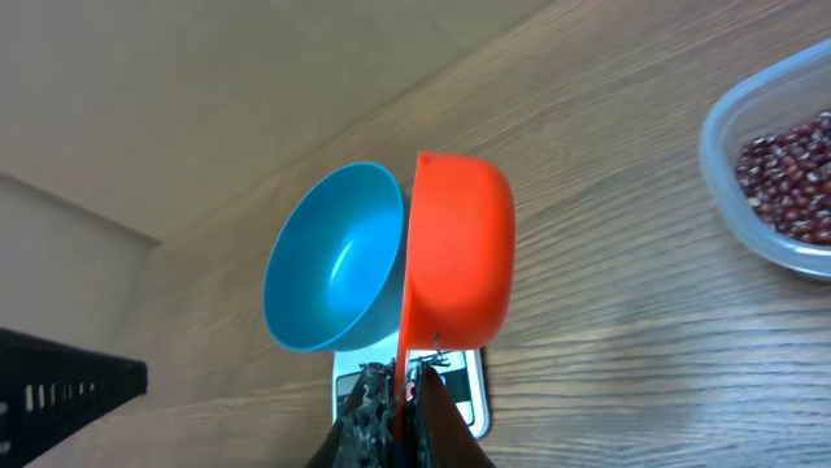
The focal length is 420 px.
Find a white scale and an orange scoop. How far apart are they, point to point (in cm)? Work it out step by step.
White scale: pixel (462, 376), depth ≈ 31.8 cm
Orange scoop: pixel (460, 238), depth ≈ 9.1 cm
Gap in the image plane ≈ 11.1 cm
Depth gap = 31.8 − 9.1 = 22.7 cm
Straight-line distance = √(gap in the image plane² + depth gap²) = √(11.1² + 22.7²) = 25.3 cm
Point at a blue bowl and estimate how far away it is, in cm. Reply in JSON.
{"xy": [333, 291], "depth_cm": 41.8}
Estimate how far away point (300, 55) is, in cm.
54.4
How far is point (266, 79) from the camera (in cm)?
57.7
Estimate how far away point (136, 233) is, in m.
0.92
